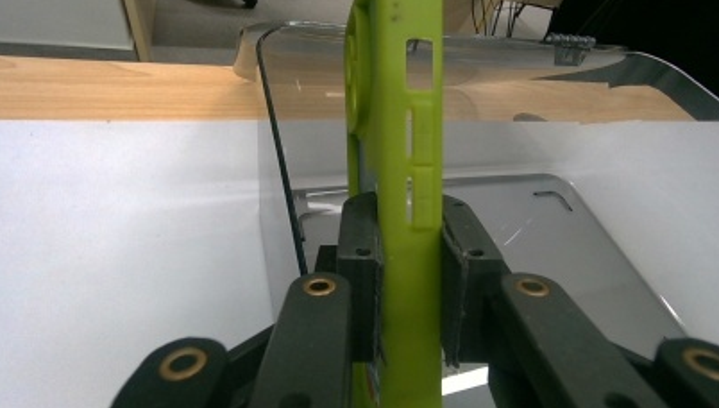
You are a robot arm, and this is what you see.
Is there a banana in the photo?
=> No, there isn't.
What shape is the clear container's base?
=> It is a rectangle with rounded corners.
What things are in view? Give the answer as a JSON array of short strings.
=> ["green phone case", "clear plastic container", "black gripper fingers", "white table covering", "wooden table edge"]
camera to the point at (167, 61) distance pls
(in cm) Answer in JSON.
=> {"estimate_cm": 132.4}
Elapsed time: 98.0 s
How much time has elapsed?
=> The elapsed time is 98.0 seconds.
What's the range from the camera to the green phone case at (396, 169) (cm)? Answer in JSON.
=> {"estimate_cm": 9.0}
